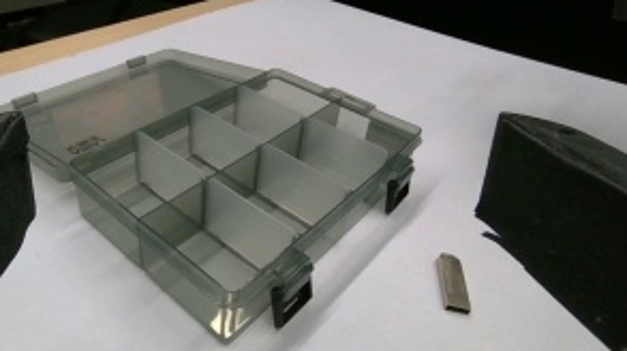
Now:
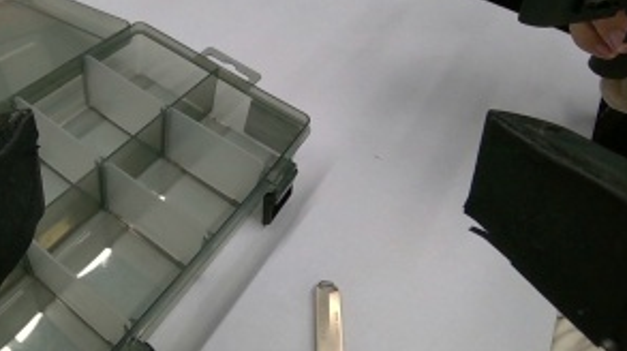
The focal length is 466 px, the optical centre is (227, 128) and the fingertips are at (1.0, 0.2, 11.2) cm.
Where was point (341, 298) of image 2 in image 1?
[464, 267]
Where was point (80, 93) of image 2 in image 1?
[230, 117]
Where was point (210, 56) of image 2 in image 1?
[332, 93]
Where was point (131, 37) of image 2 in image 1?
[268, 80]
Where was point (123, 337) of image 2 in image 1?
[290, 244]
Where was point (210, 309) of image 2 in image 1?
[346, 267]
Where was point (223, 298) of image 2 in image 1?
[357, 261]
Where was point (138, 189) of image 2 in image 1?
[293, 163]
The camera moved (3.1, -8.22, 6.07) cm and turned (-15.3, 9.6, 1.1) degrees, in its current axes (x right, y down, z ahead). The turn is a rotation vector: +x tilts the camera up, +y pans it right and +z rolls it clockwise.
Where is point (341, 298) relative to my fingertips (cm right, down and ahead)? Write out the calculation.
Same point in image 1: (464, 267)
Lens distortion: small
Without the rotation = (464, 267) rotated by (15.3, -9.6, -1.1) degrees = (367, 130)
Parallax in y = 130 − 298 = -168 px
Pixels from centre = 130 − 128 = 2 px
Depth = (focal length × move down − pixels from centre × move ahead) / parallax = (466 × (-8.22) − 2 × 6.07) / (-168) = (-3830.52 − 12.14) / (-168) = -3842.66 / (-168) = 22.9 cm
Right of the camera = (x − centre x) × depth / focal length = (341 − 227) × 22.9 / 466 = 5.6 cm
Down from the camera = (y − centre y) × depth / focal length = (298 − 128) × 22.9 / 466 = 8.4 cm
Offset = (right, down, depth) − fingertips = (5.6, 8.4, 22.9) − (1.0, 0.2, 11.2) = (4.6, 8.2, 11.7) cm
Would closing now pinch that exact spot? no
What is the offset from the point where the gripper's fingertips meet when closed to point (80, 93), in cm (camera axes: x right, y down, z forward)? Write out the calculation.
Same point in image 1: (230, 117)
Lens distortion: small
Without the rotation = (230, 117) rotated by (15.3, -9.6, -1.1) degrees = (148, -12)
Parallax in y = -12 − 93 = -105 px
Pixels from centre = -12 − 128 = -140 px
Depth = (focal length × move down − pixels from centre × move ahead) / parallax = (466 × (-8.22) − (-140) × 6.07) / (-105) = (-3830.52 − (-849.8)) / (-105) = -2980.72 / (-105) = 28.4 cm
Right of the camera = (x − centre x) × depth / focal length = (80 − 227) × 28.4 / 466 = -9.0 cm
Down from the camera = (y − centre y) × depth / focal length = (93 − 128) × 28.4 / 466 = -2.1 cm
Offset = (right, down, depth) − fingertips = (-9.0, -2.1, 28.4) − (1.0, 0.2, 11.2) = (-10.0, -2.3, 17.2) cm
Would closing now pinch that exact spot? no
